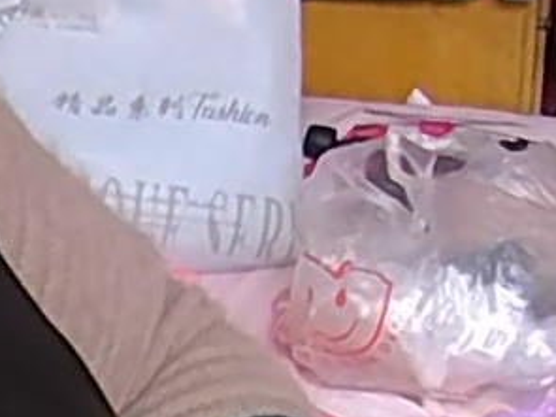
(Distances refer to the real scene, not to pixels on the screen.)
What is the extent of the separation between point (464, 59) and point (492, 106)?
70 mm

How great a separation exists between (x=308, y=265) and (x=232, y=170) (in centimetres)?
26.9

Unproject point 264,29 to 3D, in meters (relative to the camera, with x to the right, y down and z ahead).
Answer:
(-0.010, -0.161, 1.078)

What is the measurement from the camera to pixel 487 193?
0.86 m

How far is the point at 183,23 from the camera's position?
42.61 inches

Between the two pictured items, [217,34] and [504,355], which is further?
[217,34]

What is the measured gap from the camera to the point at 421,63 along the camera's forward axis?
1.52m

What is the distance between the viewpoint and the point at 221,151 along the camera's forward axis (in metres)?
1.07

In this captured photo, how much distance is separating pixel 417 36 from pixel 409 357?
0.77 metres

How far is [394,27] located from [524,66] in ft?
0.57

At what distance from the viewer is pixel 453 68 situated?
4.930ft

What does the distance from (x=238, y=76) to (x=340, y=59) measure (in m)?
0.53

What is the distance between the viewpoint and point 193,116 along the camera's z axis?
3.517 ft

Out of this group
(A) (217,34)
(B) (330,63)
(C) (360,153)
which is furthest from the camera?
(B) (330,63)

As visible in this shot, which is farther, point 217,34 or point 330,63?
point 330,63

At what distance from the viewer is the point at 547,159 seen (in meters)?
0.89

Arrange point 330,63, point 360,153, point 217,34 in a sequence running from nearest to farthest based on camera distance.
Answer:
point 360,153, point 217,34, point 330,63

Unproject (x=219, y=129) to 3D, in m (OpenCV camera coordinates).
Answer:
(-0.051, -0.070, 1.065)

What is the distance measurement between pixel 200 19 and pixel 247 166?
139 mm

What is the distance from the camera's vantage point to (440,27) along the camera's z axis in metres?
1.47

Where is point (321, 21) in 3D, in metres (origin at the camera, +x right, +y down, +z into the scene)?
(0.058, -0.243, 1.546)

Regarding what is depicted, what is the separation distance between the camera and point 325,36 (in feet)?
5.12
